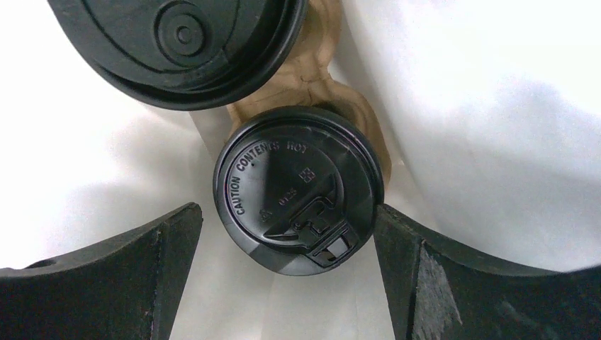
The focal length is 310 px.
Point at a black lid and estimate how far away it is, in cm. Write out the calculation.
Pixel: (299, 188)
Endpoints: (239, 129), (358, 248)
Size in the image = √((358 − 239)² + (248 − 129)²) = 168 px
Physical size ≈ 8.1 cm
Distance from the camera = focal length × physical size / size in the image = 310 × 8.1 / 168 = 14.9 cm
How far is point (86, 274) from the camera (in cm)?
6.9
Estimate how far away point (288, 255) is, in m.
0.155
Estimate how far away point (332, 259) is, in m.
0.153
